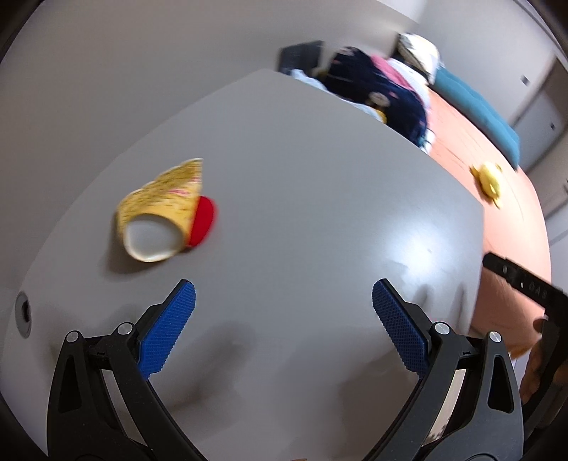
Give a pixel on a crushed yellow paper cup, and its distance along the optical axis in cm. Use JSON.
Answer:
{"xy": [162, 209], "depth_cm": 14.4}

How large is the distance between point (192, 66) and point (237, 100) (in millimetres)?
92

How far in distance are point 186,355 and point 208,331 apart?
0.100 ft

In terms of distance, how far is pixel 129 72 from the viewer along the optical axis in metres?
0.16

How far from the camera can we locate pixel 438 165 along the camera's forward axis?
0.975ft

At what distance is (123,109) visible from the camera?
0.608 ft

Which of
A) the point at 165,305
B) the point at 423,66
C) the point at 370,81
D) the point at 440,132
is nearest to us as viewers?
the point at 165,305

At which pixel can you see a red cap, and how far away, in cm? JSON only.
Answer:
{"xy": [202, 222], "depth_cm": 18.3}

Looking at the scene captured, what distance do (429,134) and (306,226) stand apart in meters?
0.83

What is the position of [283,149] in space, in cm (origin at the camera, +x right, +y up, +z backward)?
(-0.3, 9.3, -25.4)

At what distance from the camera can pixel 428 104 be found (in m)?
0.76

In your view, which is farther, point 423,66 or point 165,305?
point 423,66

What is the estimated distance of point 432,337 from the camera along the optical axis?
63mm

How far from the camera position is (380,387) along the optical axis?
0.15m

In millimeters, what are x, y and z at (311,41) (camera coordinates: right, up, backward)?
(62, 444, -384)

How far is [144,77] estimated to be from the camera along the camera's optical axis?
18.0cm

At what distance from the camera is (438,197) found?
0.864 ft

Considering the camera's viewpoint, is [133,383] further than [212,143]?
No

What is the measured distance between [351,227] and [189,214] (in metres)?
0.16

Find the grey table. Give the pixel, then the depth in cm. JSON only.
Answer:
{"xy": [302, 195], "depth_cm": 22.8}
